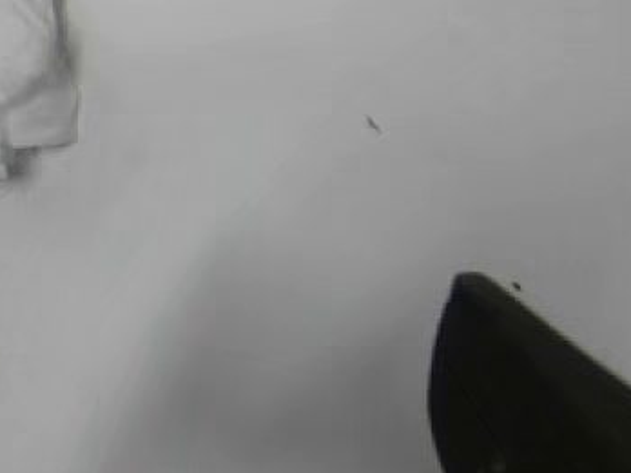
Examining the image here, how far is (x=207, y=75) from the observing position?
216 mm

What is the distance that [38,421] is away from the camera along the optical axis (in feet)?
0.77

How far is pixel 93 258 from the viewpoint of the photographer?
0.23 meters

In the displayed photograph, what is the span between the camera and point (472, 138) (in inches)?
8.51

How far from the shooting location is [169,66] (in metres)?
0.22

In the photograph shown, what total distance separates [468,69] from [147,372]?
11.0cm

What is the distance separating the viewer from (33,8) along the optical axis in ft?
0.68

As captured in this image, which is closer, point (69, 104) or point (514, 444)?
point (514, 444)

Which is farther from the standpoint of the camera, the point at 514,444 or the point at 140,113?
the point at 140,113

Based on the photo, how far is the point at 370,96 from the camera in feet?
0.71

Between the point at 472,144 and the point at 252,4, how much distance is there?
0.205 ft

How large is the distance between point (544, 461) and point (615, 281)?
0.14 meters

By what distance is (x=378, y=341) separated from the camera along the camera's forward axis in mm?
226

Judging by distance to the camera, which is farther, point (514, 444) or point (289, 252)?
point (289, 252)

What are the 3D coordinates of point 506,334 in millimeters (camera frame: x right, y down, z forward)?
(21, 11, 104)

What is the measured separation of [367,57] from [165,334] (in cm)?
8.6

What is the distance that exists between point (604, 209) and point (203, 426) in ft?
0.37

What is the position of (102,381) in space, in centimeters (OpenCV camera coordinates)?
(-5.6, 3.8, 23.1)

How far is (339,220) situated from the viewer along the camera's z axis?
221 mm

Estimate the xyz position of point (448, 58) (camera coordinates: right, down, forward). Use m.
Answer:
(0.031, -0.042, 0.213)
